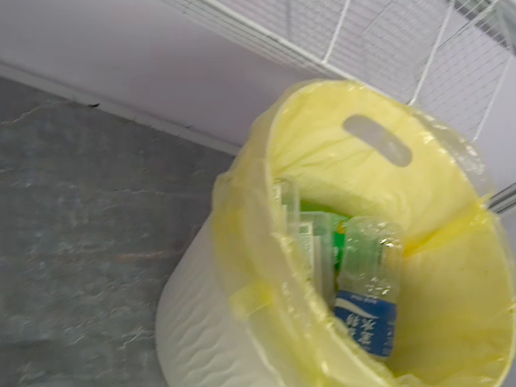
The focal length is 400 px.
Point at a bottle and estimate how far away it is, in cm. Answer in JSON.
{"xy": [371, 259], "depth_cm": 39.6}
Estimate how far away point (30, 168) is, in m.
0.467
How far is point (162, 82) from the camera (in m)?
0.573
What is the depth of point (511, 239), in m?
0.852
